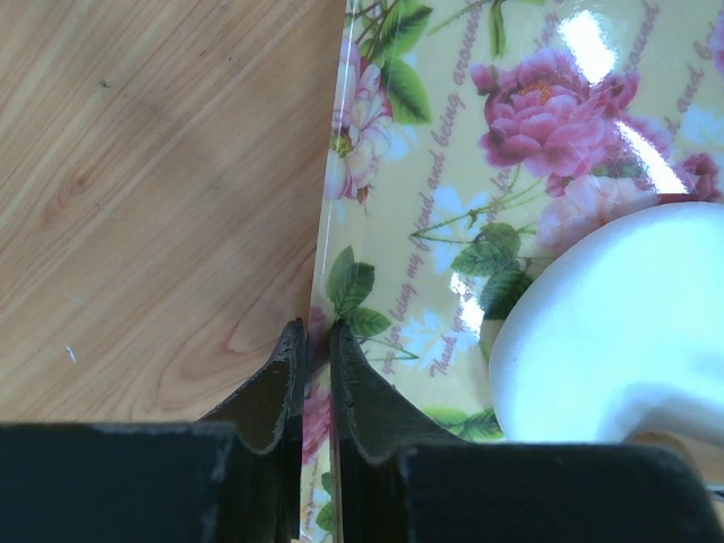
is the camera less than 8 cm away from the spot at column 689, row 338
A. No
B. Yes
A.
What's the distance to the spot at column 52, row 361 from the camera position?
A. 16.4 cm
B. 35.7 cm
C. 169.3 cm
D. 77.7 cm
A.
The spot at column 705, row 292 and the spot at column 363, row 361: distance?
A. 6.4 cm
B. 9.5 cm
B.
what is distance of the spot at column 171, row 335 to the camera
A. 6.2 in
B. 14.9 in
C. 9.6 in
A.
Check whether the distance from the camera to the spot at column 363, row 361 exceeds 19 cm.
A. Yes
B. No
B.
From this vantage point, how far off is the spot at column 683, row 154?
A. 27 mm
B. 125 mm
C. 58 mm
B.
